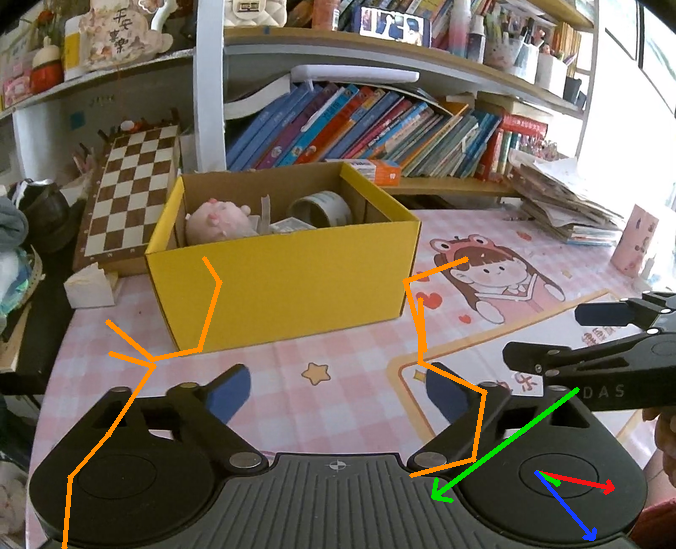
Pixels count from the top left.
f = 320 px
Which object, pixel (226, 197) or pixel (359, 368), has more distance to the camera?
pixel (226, 197)
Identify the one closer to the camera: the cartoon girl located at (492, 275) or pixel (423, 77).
cartoon girl located at (492, 275)
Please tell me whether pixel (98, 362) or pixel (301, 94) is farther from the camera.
pixel (301, 94)
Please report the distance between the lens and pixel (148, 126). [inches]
17.2
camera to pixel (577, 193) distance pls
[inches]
20.1
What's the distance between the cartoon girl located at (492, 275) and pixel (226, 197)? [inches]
16.1
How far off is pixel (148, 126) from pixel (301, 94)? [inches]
11.5
